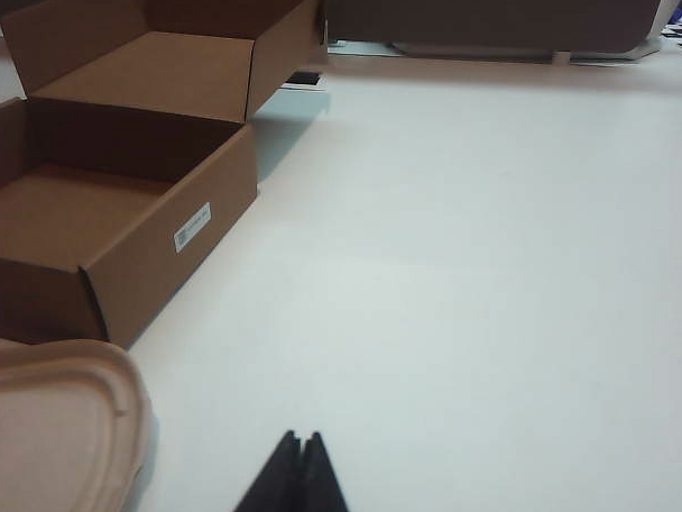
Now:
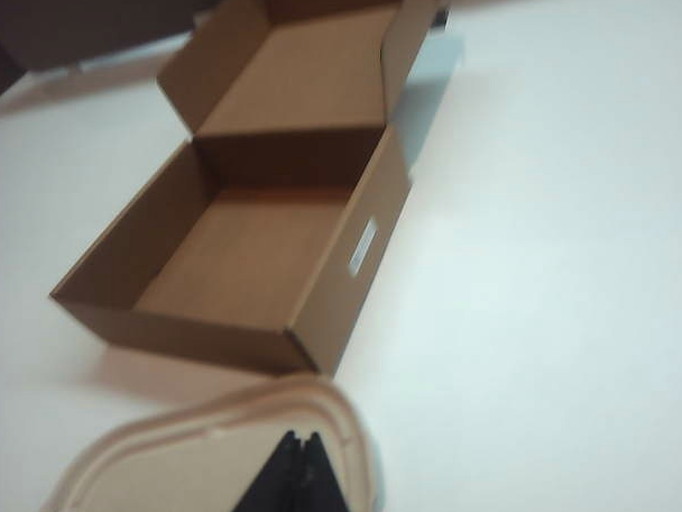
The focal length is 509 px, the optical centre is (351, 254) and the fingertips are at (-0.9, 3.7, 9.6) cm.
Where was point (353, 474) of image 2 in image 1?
[120, 446]
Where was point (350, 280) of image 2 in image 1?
[172, 252]
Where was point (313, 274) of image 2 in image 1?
[130, 225]
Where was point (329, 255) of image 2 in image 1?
[153, 212]
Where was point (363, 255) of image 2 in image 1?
[192, 235]
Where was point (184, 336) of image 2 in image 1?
out of view
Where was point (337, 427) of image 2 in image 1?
[114, 399]
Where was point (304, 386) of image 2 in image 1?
[87, 354]
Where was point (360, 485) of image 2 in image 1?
[126, 457]
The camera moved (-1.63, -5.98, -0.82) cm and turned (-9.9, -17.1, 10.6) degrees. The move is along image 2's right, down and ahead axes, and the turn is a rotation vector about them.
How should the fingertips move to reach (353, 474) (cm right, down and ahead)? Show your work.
Same point in image 1: (120, 446)
Lens distortion: small
Corrected for the turn = (120, 446) rotated by (9.9, 17.1, -10.6) degrees = (318, 362)
Disparity in y = 362 - 474 = -112 px
Pixels from centre = 362 - 254 = 108 px
Depth = (focal length * move down - pixels from centre * move ahead) / disparity = (509 * (-5.98) - 108 * (-0.82)) / (-112) = (-3043.82 - (-88.56)) / (-112) = -2955.26 / (-112) = 26.4 cm
Right of the camera = (x - centre x) * depth / focal length = (353 - 351) * 26.4 / 509 = 0.1 cm
Down from the camera = (y - centre y) * depth / focal length = (474 - 254) * 26.4 / 509 = 11.4 cm
From the fingertips = (right, down, depth) - fingertips = (0.1, 11.4, 26.4) - (-0.9, 3.7, 9.6) = (1.0, 7.7, 16.8) cm
Between the fingers? no
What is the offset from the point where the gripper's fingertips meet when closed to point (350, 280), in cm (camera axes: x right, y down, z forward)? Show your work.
Same point in image 1: (172, 252)
Lens distortion: small
Corrected for the turn = (172, 252) rotated by (9.9, 17.1, -10.6) degrees = (324, 184)
Disparity in y = 184 - 280 = -96 px
Pixels from centre = 184 - 254 = -70 px
Depth = (focal length * move down - pixels from centre * move ahead) / disparity = (509 * (-5.98) - (-70) * (-0.82)) / (-96) = (-3043.82 - 57.4) / (-96) = -3101.22 / (-96) = 32.3 cm
Right of the camera = (x - centre x) * depth / focal length = (350 - 351) * 32.3 / 509 = -0.1 cm
Down from the camera = (y - centre y) * depth / focal length = (280 - 254) * 32.3 / 509 = 1.6 cm
From the fingertips = (right, down, depth) - fingertips = (-0.1, 1.6, 32.3) - (-0.9, 3.7, 9.6) = (0.8, -2.1, 22.7) cm
Between the fingers? no
